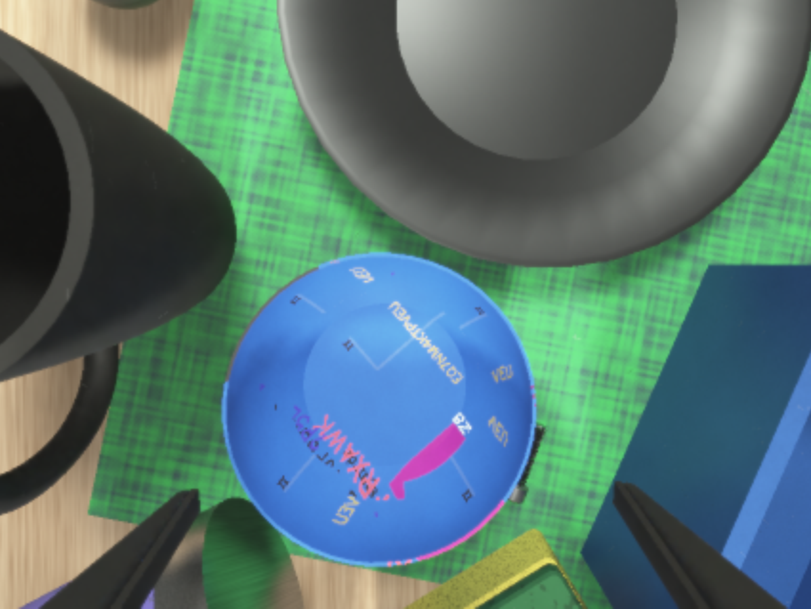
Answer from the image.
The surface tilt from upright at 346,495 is 37°.
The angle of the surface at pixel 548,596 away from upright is 90°.
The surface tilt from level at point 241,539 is 90°.
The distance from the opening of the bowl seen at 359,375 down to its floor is 1.3 inches.
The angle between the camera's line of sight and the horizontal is 85°.
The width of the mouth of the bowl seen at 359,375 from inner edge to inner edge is 3.7 inches.
